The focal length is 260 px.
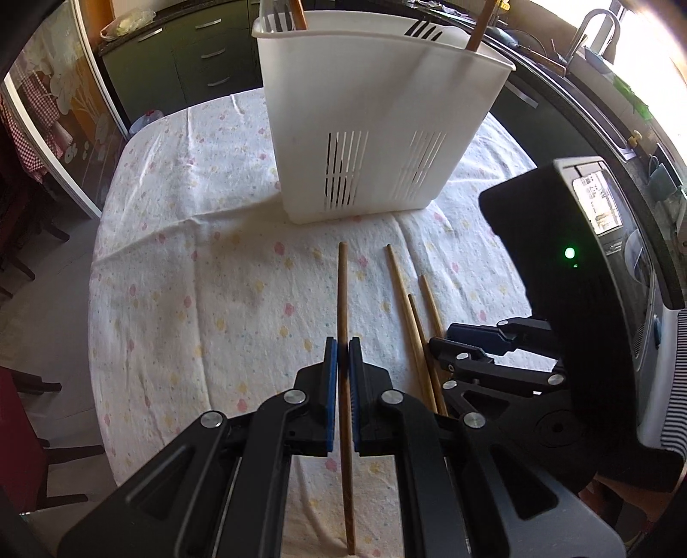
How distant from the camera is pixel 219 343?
178 mm

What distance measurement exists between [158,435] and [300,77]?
0.253m

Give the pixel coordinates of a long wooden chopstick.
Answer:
(343, 292)

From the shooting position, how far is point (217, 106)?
286 mm

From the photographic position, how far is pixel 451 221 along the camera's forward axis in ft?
0.763

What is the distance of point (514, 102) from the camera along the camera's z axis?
0.455 m

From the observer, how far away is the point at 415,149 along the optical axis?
0.155m

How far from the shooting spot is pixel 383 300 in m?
0.201

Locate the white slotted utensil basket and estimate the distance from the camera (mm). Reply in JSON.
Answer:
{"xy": [378, 128], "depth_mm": 134}

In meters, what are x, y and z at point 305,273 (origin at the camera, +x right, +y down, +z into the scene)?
(-0.028, -0.006, 0.204)

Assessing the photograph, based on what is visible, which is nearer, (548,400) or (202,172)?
(548,400)

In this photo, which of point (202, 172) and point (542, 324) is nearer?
point (542, 324)

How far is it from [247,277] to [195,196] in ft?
0.358

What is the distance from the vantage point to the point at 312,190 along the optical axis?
0.589 feet

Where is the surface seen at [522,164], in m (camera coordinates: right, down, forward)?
(0.265, -0.171, 0.292)

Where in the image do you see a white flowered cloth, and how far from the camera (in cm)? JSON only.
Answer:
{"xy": [193, 257], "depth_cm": 20.0}

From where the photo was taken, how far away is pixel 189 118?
27.4 cm

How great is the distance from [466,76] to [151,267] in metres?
0.274

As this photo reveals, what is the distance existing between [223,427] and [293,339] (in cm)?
12.2

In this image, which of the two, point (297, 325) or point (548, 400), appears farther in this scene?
point (297, 325)
